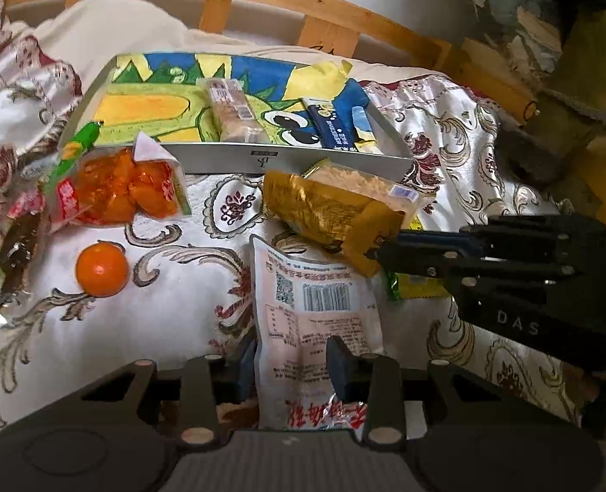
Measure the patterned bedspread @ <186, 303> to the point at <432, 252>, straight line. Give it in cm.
13.7 cm
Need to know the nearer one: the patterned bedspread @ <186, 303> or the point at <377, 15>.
the patterned bedspread @ <186, 303>
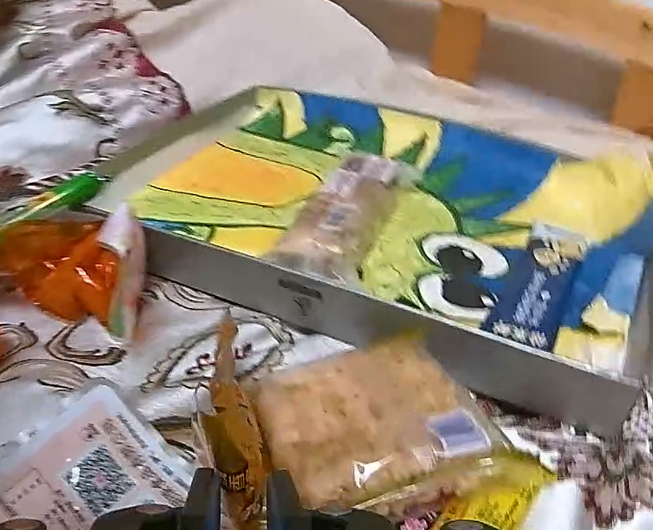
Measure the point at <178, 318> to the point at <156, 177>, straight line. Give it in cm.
16.9 cm
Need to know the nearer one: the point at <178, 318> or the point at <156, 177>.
the point at <178, 318>
